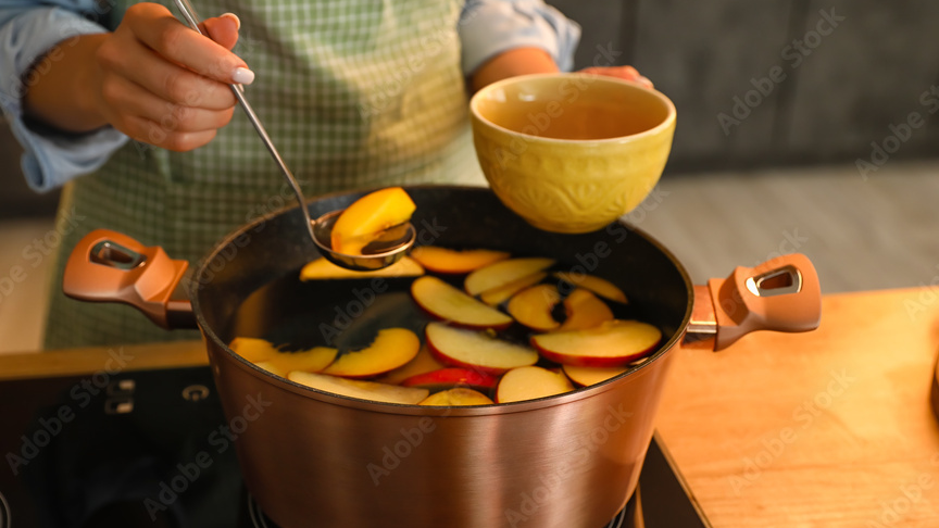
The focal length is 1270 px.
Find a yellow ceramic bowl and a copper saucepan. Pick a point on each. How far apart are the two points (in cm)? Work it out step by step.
Yellow ceramic bowl: pixel (571, 147), depth ≈ 68.1 cm
Copper saucepan: pixel (434, 452), depth ≈ 59.5 cm
Difference across the image ≈ 16.7 cm
Depth difference = 68.1 - 59.5 = 8.6 cm
Total distance = √(difference across the image² + depth difference²) = √(16.7² + 8.6²) = 18.8 cm
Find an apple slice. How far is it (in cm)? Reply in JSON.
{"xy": [360, 388], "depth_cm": 67.5}
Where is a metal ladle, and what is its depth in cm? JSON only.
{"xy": [322, 226], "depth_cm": 78.2}
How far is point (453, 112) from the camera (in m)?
1.011
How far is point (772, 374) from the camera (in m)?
0.814
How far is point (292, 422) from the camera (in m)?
0.609
